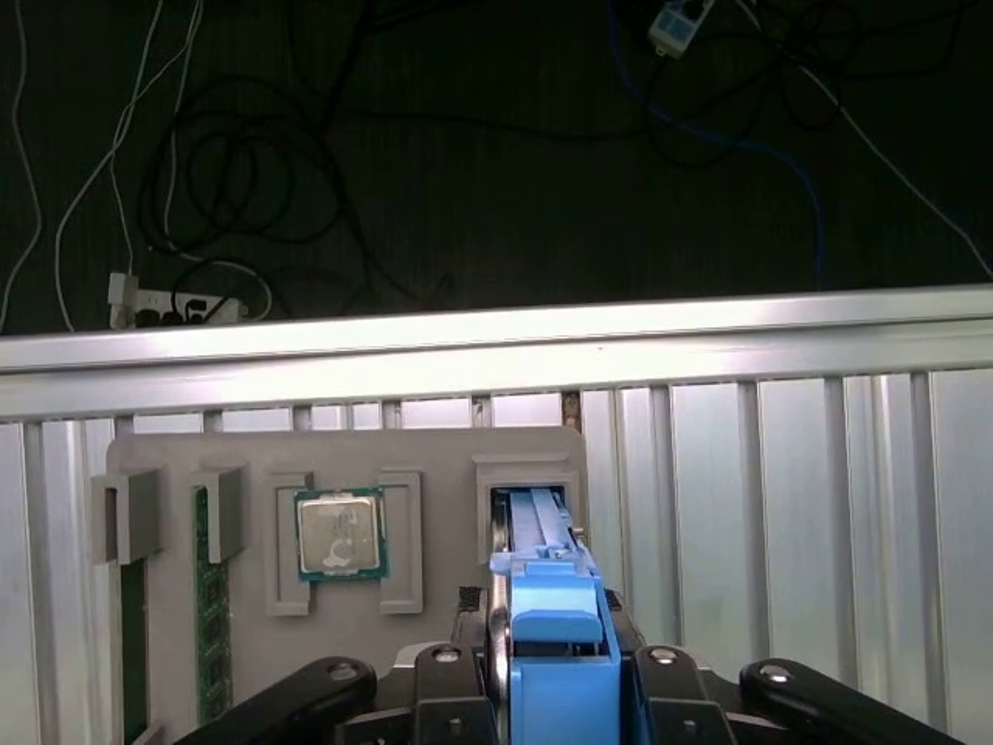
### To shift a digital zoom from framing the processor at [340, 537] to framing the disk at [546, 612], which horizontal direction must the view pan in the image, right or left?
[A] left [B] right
[B]

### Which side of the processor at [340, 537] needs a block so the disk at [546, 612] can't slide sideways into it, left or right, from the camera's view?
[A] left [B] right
[B]

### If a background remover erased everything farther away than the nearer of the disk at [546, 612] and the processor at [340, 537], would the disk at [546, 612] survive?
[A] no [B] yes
[B]

